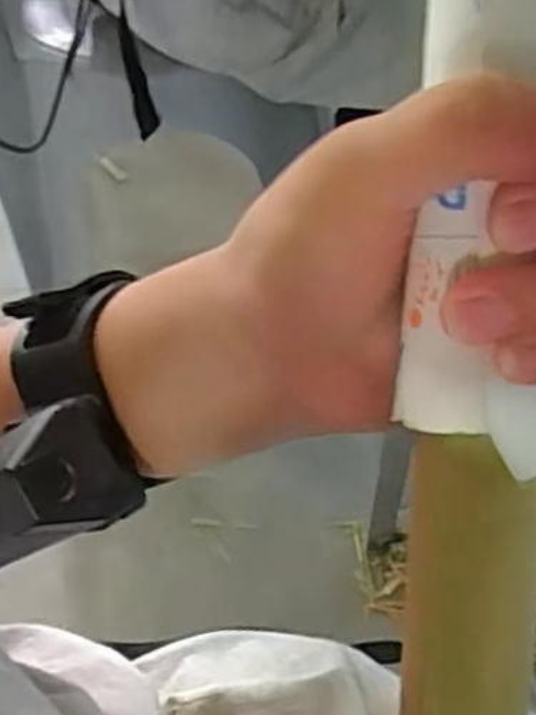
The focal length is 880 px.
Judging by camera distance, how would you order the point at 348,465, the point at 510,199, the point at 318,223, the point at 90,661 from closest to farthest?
the point at 510,199, the point at 318,223, the point at 90,661, the point at 348,465

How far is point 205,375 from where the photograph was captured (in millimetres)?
239

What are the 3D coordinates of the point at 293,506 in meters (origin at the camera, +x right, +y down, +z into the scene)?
(0.032, 0.178, 1.038)

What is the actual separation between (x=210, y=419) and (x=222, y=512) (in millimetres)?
818

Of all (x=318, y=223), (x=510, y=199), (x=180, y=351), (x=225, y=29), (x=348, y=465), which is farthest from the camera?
(x=348, y=465)

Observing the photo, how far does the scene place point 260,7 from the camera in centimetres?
79.0

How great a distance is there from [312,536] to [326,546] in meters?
0.02

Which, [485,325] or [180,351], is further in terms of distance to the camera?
[180,351]

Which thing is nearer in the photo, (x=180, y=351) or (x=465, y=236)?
(x=465, y=236)

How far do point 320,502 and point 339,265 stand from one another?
0.85m

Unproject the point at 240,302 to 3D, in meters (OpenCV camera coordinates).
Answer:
(-0.006, -0.014, 0.223)

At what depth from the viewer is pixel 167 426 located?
0.25 metres

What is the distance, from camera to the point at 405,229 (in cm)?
19.6

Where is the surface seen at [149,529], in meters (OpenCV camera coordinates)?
(-0.139, 0.205, 1.054)

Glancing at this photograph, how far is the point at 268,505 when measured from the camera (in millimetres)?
1041

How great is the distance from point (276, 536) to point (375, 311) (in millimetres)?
868

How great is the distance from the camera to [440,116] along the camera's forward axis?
0.17 m

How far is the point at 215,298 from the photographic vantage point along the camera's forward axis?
0.752 feet

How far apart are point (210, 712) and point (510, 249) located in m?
0.26

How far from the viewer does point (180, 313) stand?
9.45 inches

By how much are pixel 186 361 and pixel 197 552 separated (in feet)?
2.81

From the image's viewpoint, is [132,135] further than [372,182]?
Yes

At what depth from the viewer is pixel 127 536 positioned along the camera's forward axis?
1061mm
